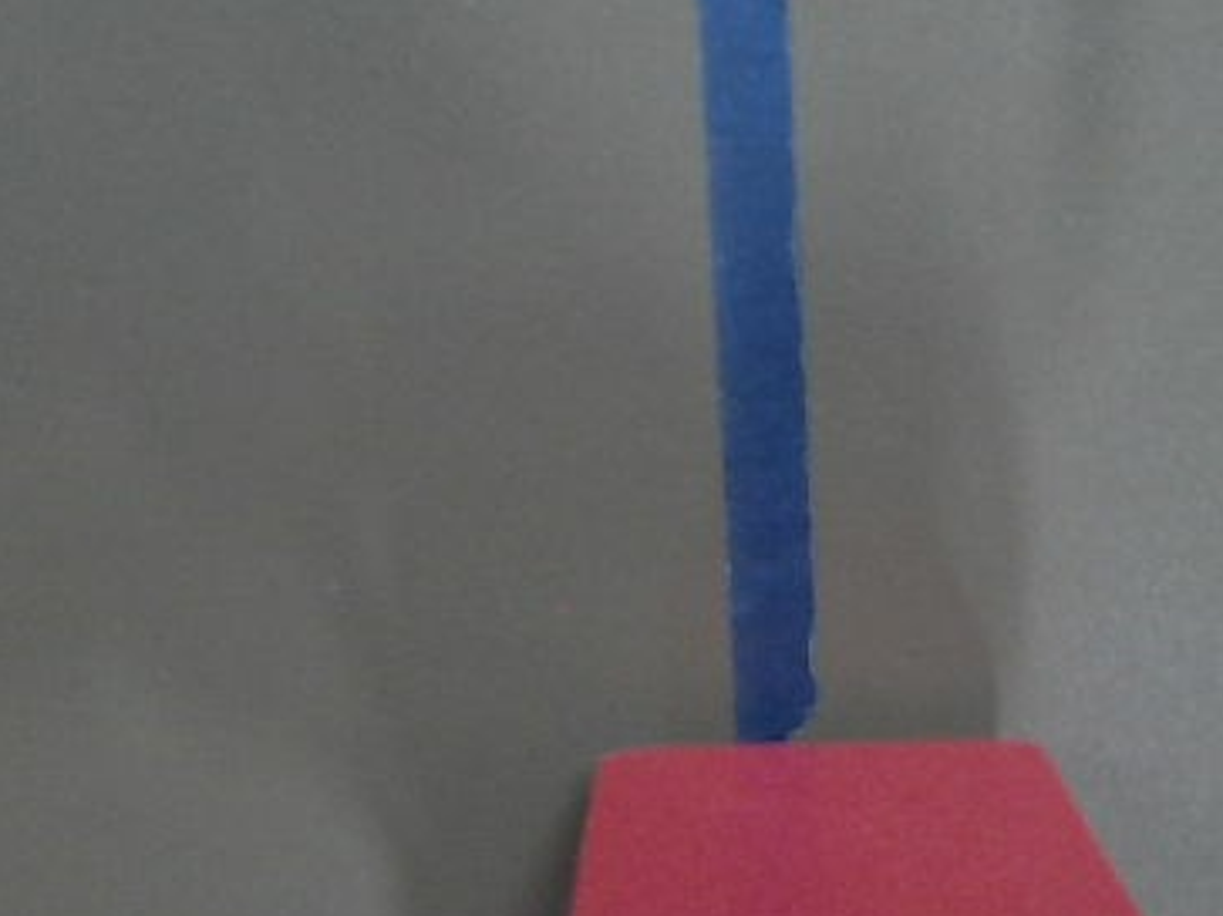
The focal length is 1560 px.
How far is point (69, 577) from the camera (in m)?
0.181
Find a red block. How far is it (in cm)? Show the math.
Pixel: (779, 894)
Endpoints: (577, 892), (1123, 892)
Apparent size = 1123 - 577 = 546 px
Real size ≈ 5.0 cm
Distance from the camera = focal length × real size / apparent size = 1560 × 5.0 / 546 = 14.3 cm
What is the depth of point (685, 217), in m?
0.177
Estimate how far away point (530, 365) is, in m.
0.179
